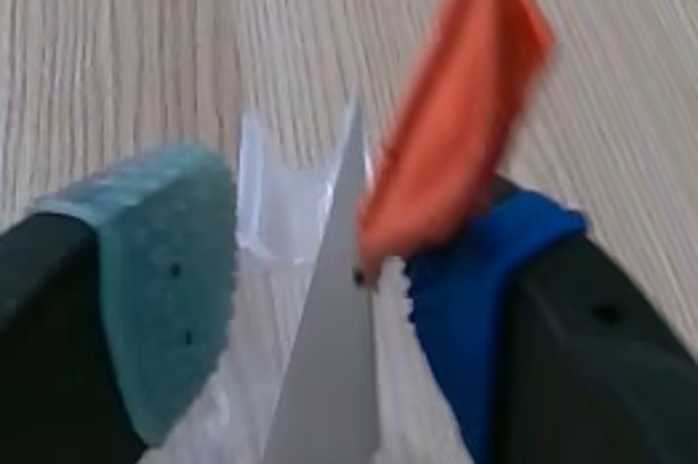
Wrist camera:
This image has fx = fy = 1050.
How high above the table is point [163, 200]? about 16.7cm
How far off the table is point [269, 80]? about 0.0cm
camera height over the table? about 26.3cm
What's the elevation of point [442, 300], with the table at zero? about 17.1cm
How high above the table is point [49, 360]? about 17.5cm
